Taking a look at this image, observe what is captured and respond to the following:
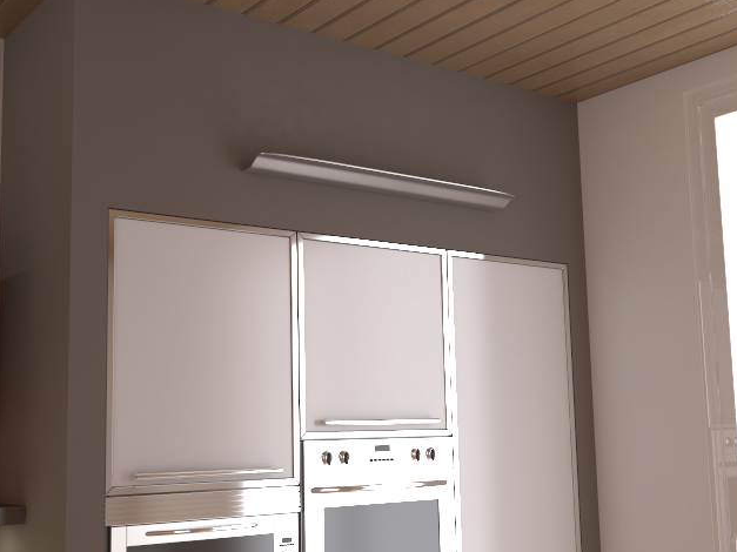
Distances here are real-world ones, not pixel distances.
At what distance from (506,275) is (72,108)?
63.6 inches

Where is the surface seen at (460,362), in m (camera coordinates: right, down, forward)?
(0.31, 0.29, 3.53)

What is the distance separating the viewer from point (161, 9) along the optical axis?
9.99ft

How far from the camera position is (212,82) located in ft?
10.2

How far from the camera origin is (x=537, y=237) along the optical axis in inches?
151

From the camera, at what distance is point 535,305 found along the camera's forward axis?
3787 millimetres

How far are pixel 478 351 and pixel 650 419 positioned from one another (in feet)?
2.22

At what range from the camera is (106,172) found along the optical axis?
287 cm

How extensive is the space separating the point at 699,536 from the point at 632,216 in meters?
1.16

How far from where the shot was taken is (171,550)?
282 cm

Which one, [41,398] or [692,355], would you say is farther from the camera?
[692,355]

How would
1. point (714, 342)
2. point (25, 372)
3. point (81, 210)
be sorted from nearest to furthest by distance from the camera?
1. point (81, 210)
2. point (25, 372)
3. point (714, 342)

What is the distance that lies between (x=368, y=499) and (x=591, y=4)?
5.46 feet

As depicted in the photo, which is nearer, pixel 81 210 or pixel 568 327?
pixel 81 210

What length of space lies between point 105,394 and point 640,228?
201 cm

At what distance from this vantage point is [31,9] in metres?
3.17

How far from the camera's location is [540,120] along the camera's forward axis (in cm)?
393

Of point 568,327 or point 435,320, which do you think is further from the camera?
point 568,327

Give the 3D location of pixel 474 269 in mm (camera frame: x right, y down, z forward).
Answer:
(371, -22, 3633)

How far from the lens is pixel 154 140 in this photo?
2970 mm

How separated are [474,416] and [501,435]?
139 millimetres

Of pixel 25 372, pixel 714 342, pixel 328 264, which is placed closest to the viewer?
pixel 25 372

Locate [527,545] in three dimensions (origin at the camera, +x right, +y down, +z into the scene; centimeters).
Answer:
(55, 94, 360)
